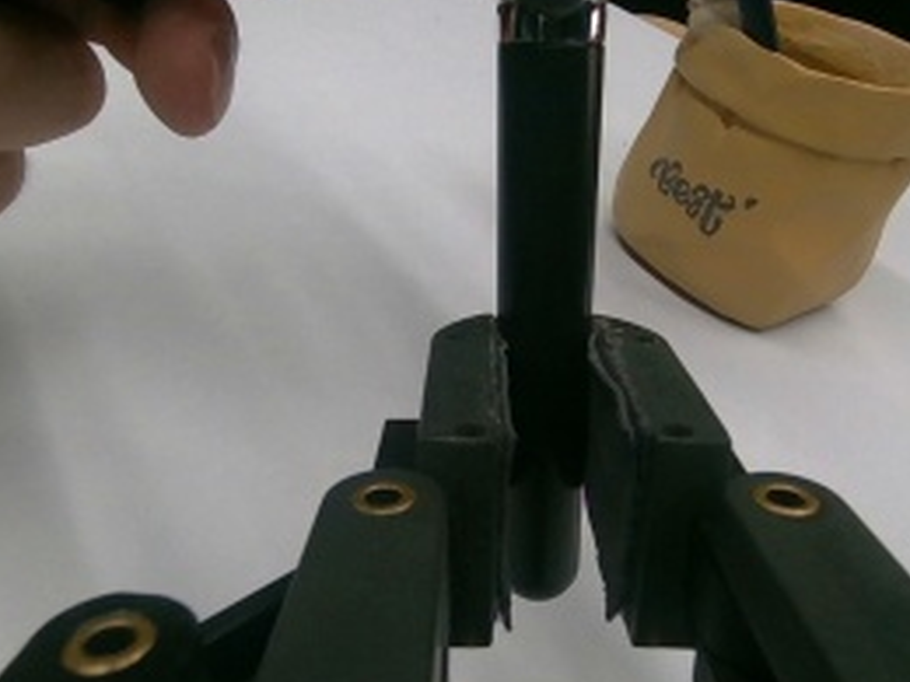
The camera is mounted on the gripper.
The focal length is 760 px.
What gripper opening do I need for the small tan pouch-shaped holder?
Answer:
74 mm
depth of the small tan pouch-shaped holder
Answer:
198 mm
